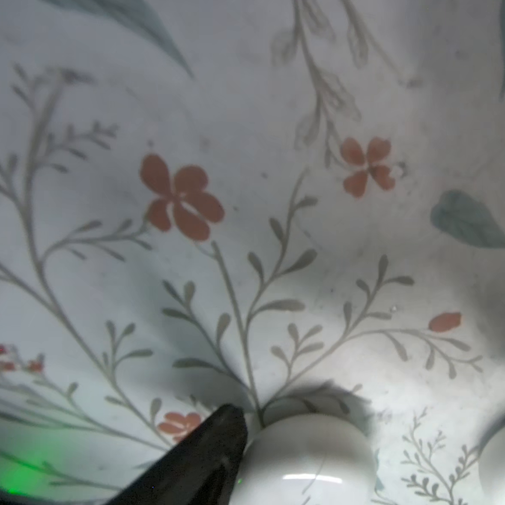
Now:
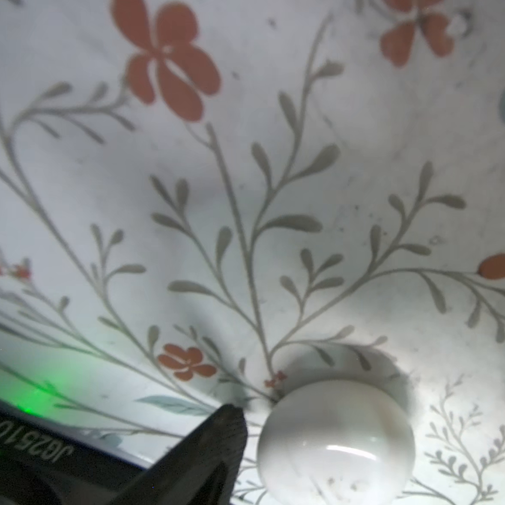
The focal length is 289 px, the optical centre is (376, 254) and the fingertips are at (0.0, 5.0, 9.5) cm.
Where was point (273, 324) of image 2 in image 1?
[265, 385]
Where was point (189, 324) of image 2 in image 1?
[190, 393]
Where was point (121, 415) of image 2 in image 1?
[117, 483]
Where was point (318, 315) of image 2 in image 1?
[303, 373]
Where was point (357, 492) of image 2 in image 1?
out of view
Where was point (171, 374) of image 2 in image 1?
[170, 439]
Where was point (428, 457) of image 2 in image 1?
[405, 482]
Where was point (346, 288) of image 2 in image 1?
[326, 350]
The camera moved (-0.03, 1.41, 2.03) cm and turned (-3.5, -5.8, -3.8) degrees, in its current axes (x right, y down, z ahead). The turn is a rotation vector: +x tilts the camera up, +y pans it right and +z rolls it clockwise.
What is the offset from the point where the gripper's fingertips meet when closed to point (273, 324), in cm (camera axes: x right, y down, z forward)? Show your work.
Match in image 1: (265, 385)
Lens distortion: small, but non-square pixels can throw off triangulation
Estimated depth: about 8.1 cm
Right of the camera: about -2.9 cm
Down from the camera: about 1.8 cm
Offset = (right, down, depth) - fingertips = (-2.9, 1.8, 8.1) - (0.0, 5.0, 9.5) = (-2.9, -3.2, -1.4) cm
Would closing now pinch that exact spot? no
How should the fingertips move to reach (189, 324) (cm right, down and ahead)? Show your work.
Match in image 1: (190, 393)
Lens distortion: small
Corrected for the turn = (190, 393) rotated by (3.5, 5.8, 3.8) degrees = (226, 354)
Disparity in x = 226 - 189 = 37 px
Pixels from centre = 226 - 376 = -150 px
Depth = (focal length * move right - pixels from centre * move ahead) / disparity = (289 * (-0.03) - (-150) * 2.03) / 37 = (-8.67 - (-304.5)) / 37 = 295.83 / 37 = 8.0 cm
Right of the camera = (x - centre x) * depth / focal length = (189 - 376) * 8.0 / 289 = -5.2 cm
Down from the camera = (y - centre y) * depth / focal length = (324 - 254) * 8.0 / 289 = 1.9 cm
Offset = (right, down, depth) - fingertips = (-5.2, 1.9, 8.0) - (0.0, 5.0, 9.5) = (-5.2, -3.1, -1.5) cm
Would closing now pinch that exact spot? no
